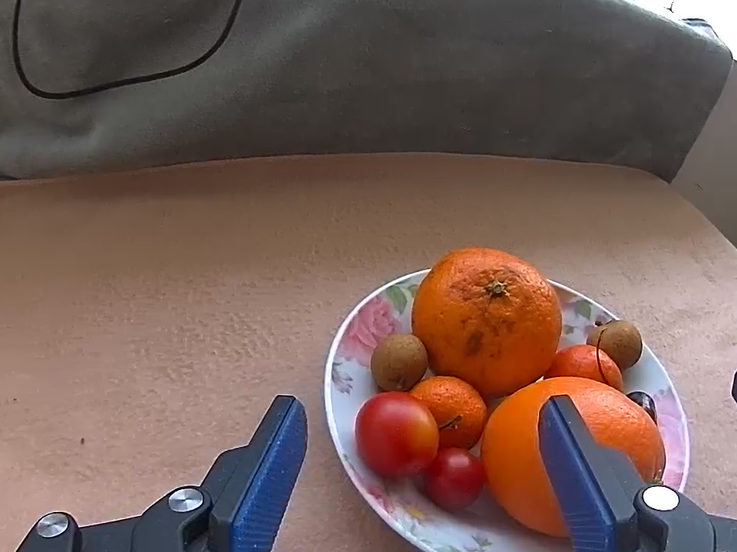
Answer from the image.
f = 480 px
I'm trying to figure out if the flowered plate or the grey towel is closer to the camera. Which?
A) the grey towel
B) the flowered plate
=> B) the flowered plate
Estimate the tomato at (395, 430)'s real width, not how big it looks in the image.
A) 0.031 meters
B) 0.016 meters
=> A) 0.031 meters
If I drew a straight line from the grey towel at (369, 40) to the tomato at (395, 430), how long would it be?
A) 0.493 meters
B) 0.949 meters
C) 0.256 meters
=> C) 0.256 meters
